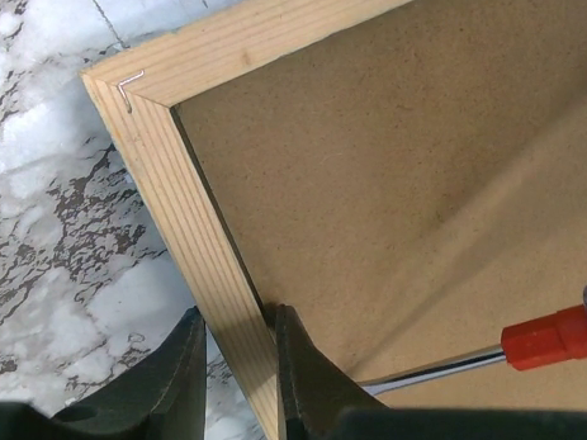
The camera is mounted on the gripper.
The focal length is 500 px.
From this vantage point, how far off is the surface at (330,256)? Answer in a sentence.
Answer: From the lens, the surface at (330,256) is about 15.1 centimeters away.
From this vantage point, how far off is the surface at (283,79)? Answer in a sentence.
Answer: From the lens, the surface at (283,79) is about 13.1 centimeters away.
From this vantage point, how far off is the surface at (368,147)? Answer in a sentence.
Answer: From the lens, the surface at (368,147) is about 14.4 centimeters away.
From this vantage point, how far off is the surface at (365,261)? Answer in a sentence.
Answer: From the lens, the surface at (365,261) is about 15.5 centimeters away.
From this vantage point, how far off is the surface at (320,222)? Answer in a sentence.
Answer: From the lens, the surface at (320,222) is about 14.6 centimeters away.
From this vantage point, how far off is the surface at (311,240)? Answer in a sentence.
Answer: From the lens, the surface at (311,240) is about 14.7 centimeters away.
